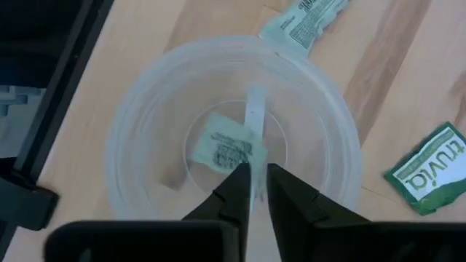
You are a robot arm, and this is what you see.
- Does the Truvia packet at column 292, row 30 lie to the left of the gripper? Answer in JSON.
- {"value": false}
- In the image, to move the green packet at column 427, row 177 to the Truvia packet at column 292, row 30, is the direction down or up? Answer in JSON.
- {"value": "up"}
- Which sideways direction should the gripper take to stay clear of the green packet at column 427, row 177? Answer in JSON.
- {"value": "left"}
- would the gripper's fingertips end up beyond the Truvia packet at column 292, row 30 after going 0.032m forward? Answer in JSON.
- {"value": false}
